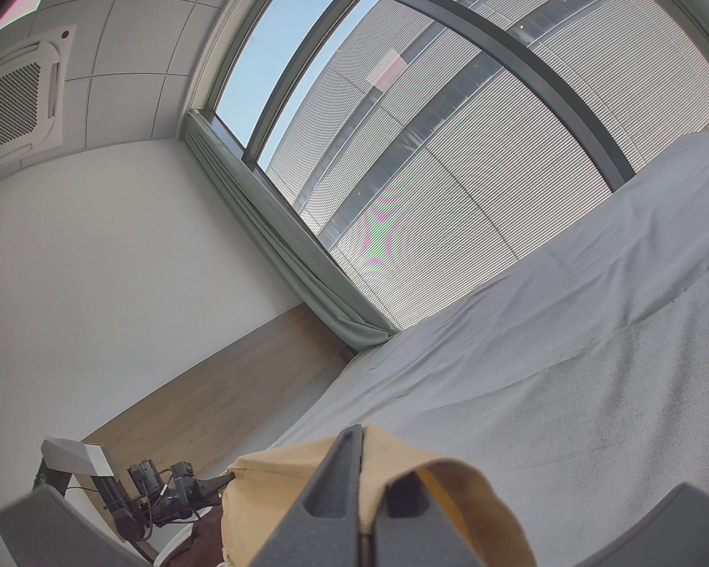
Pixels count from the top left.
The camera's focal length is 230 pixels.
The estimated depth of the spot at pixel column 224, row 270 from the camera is 130.5 centimetres.
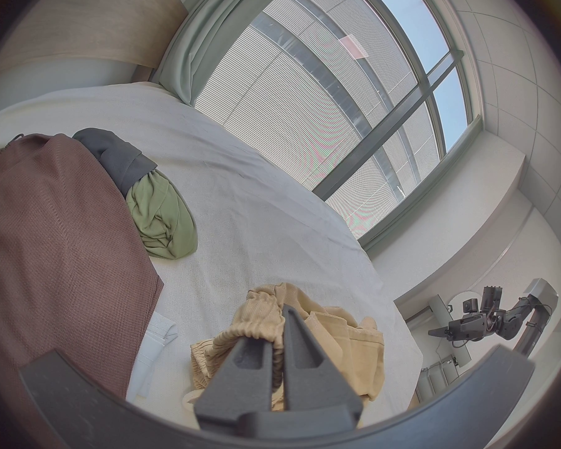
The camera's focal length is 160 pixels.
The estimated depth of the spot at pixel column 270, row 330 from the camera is 6.2 centimetres.
